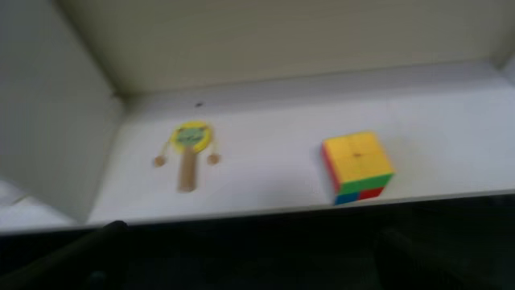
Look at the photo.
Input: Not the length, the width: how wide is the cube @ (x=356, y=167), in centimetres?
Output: 5.6 cm
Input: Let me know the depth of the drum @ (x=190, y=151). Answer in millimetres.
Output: 320 mm
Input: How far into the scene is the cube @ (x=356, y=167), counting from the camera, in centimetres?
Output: 23.9 cm
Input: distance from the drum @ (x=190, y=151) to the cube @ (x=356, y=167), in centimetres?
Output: 19.0 cm
